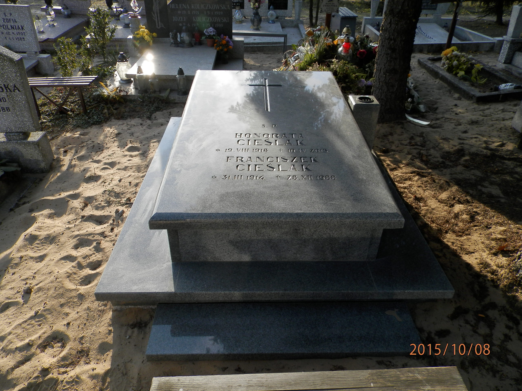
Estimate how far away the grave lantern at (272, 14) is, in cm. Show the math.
Opposite edges: (271, 5), (274, 23)
True size ~ 35.6 cm
Apparent size = sqrt((274 - 271)**2 + (23 - 5)**2) = 18 px
Focal length ~ 380 px
Distance = focal length * true size / apparent size = 380 * 35.6 / 18 = 751.6 cm
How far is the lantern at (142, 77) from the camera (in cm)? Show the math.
Opposite edges: (140, 65), (140, 90)
True size ~ 26.9 cm
Apparent size = 90 - 65 = 25 px
Distance = focal length * true size / apparent size = 380 * 26.9 / 25 = 408.9 cm
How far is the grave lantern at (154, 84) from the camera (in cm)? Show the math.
Opposite edges: (153, 72), (156, 93)
True size ~ 22.8 cm
Apparent size = sqrt((156 - 153)**2 + (93 - 72)**2) = 21 px
Distance = focal length * true size / apparent size = 380 * 22.8 / 21 = 412.6 cm
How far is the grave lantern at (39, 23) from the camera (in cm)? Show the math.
Opposite edges: (36, 15), (41, 33)
True size ~ 25.7 cm
Apparent size = sqrt((41 - 36)**2 + (33 - 15)**2) = 19 px
Distance = focal length * true size / apparent size = 380 * 25.7 / 19 = 514.0 cm
